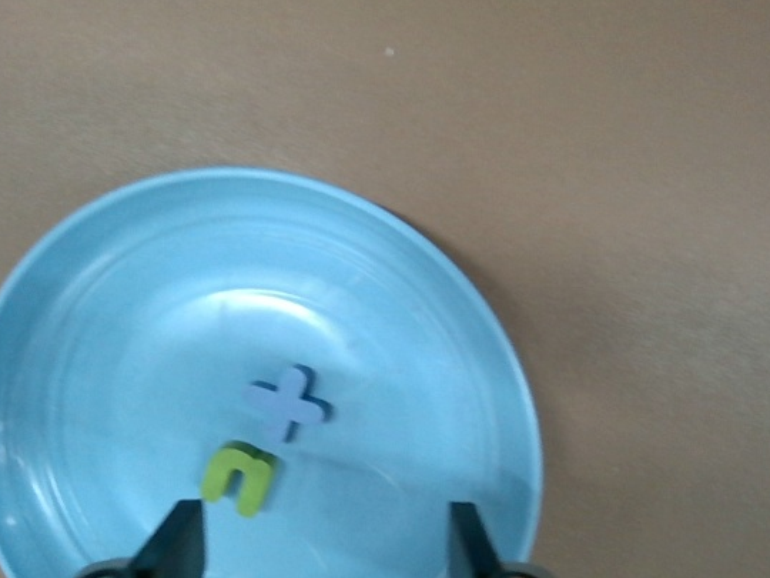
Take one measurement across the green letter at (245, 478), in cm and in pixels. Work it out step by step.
Real span ≈ 2.4 cm
Opposite edges: (208, 464), (268, 488)
Span in the image = √((268 - 208)² + (488 - 464)²) = 65 px
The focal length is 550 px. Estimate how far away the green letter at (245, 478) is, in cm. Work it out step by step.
Distance from the camera = focal length · real span / span in the image = 550 · 2.4 / 65 = 20.3 cm
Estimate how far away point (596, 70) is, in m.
0.18
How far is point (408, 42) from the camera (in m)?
0.18
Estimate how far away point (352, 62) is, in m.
0.18
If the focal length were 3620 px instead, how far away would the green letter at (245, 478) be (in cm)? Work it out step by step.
Distance from the camera = focal length · real span / span in the image = 3620 · 2.4 / 65 = 133.7 cm
